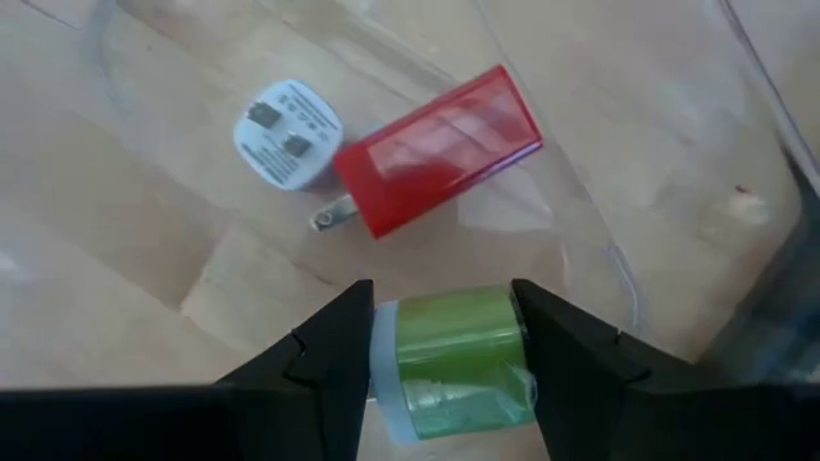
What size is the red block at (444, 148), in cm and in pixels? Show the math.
Real size ~ 5.5 cm
Opposite edges: (352, 198), (525, 105)
Apparent size = sqrt((525 - 352)**2 + (198 - 105)**2) = 196 px
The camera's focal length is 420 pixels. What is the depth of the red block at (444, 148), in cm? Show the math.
Depth = focal length * real size / apparent size = 420 * 5.5 / 196 = 11.8 cm
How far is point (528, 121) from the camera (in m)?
0.12
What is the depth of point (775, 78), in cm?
16.2
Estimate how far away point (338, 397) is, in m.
0.07
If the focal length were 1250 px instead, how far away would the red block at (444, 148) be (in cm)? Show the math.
Depth = focal length * real size / apparent size = 1250 * 5.5 / 196 = 35.1 cm
